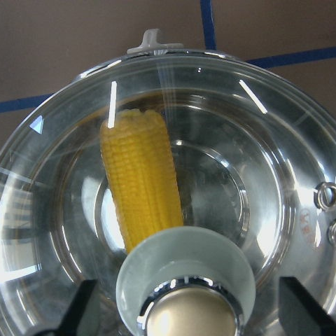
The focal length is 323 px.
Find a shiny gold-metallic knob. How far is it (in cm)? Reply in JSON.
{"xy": [189, 319], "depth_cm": 14.6}
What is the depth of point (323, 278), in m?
0.22
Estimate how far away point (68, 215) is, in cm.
26.5
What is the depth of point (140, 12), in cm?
30.4
